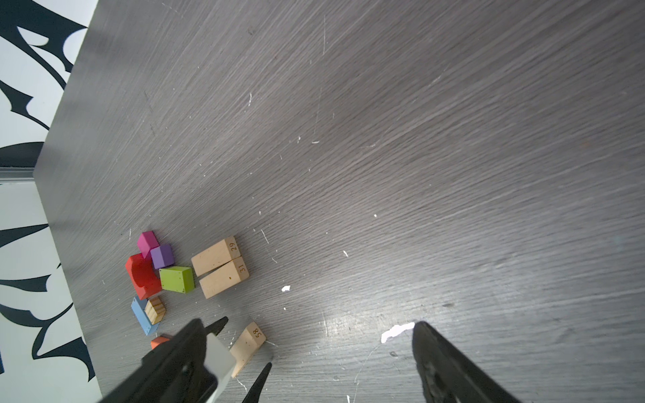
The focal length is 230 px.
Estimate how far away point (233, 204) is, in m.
0.27
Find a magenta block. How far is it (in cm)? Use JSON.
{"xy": [147, 240], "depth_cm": 34.8}
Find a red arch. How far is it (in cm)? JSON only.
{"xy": [141, 275], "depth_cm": 36.1}
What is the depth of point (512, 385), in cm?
15.4
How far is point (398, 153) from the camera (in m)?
0.17
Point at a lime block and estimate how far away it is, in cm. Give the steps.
Location: (176, 279)
Edge pixels: (174, 266), (179, 292)
Size in the image = √((179 − 174)² + (292 − 266)²) = 26 px
Physical size ≈ 3.6 cm
Distance = focal length × physical size / size in the image = 230 × 3.6 / 26 = 31.8 cm
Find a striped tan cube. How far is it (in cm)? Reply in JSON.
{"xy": [155, 311], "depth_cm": 36.1}
